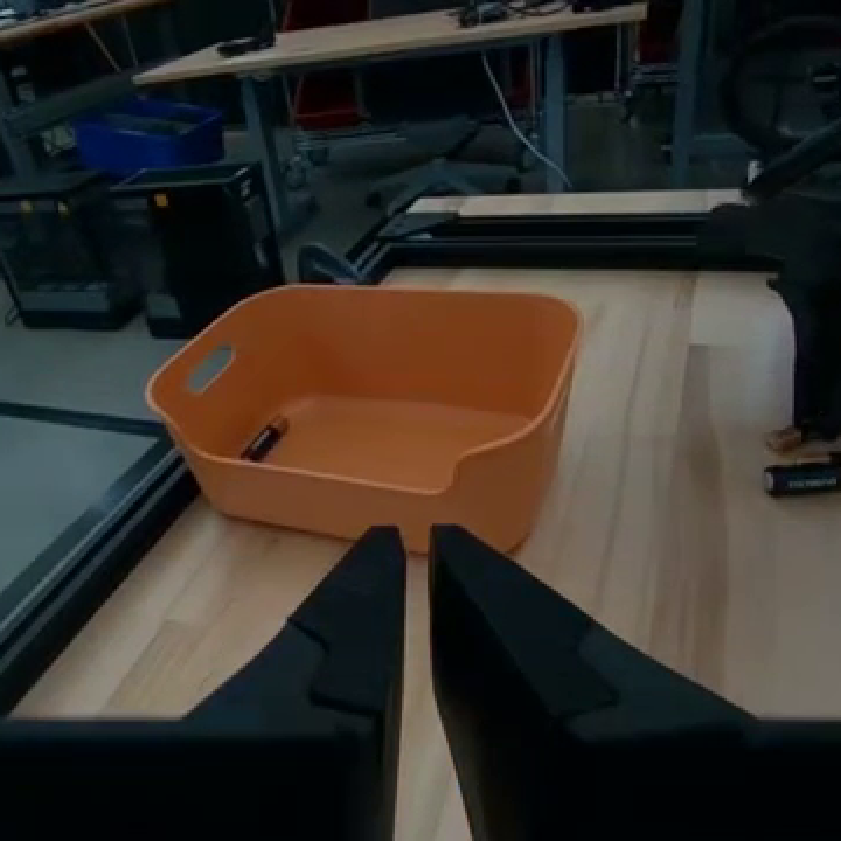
[request] Could you estimate how far the orange bin @ (372, 416) is from the camera?
[reply] 18.5 inches
[request] Is the robot's tool lined up with the orange bin @ (372, 416), allowing 1.8 inches of error?
[reply] nope
